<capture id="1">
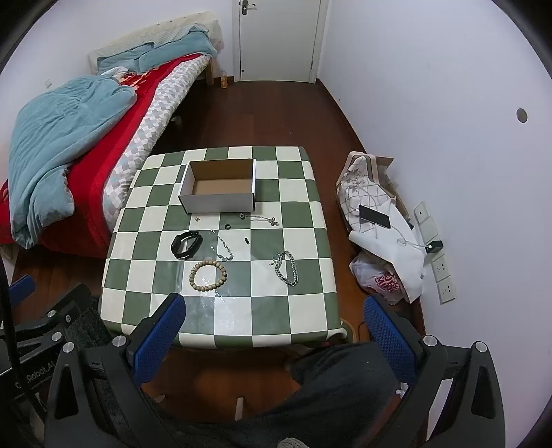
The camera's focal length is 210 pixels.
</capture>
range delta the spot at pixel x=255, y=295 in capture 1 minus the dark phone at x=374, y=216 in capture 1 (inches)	-17
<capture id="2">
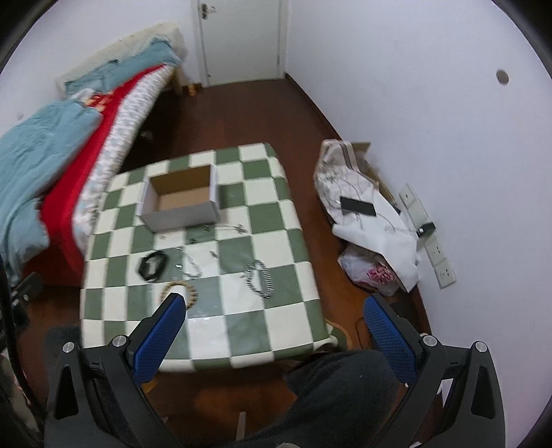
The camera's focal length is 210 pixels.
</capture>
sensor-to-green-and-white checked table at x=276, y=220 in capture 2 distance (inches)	19
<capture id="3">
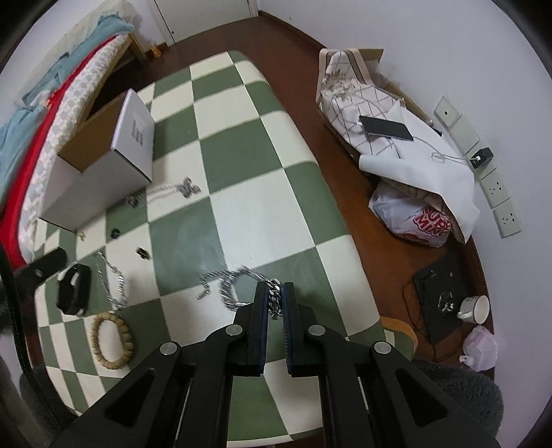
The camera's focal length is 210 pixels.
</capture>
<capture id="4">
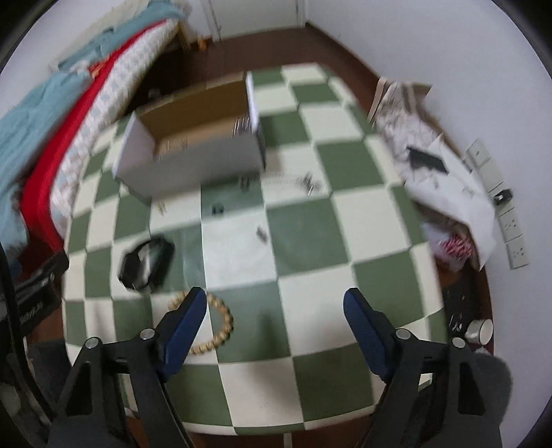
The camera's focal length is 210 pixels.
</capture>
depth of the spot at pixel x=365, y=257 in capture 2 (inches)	30
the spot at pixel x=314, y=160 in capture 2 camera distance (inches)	50
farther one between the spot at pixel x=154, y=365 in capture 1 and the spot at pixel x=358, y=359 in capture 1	spot at pixel x=358, y=359 in capture 1
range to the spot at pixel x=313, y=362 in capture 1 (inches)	17
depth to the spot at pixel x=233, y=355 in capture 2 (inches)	13
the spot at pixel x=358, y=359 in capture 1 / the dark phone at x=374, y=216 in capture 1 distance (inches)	26
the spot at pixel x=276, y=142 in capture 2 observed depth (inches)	53
